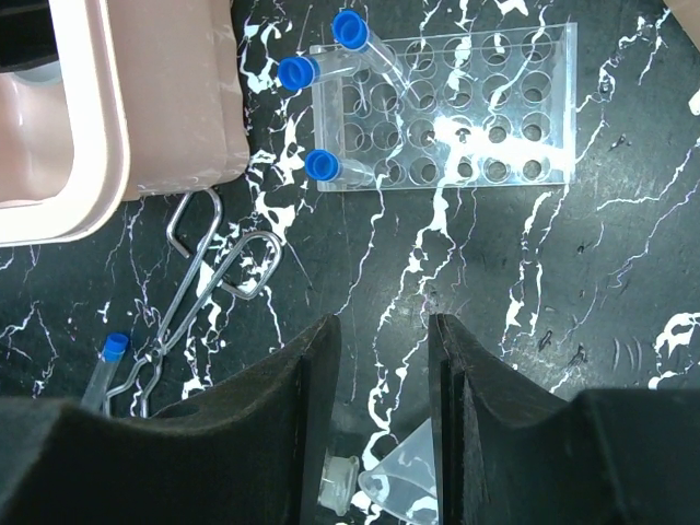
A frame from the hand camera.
Should the TCP slide left or right to align with the blue-capped test tube at (x=310, y=70)?
Answer:
Left
how far till the fingertips are even with the blue-capped test tube at (x=310, y=70)
Use mm. No need to be exact.
Answer:
108 mm
how far away is the funnel at (x=399, y=483) from the camera in this shot
Use mm. No need to be exact.
Answer:
312 mm
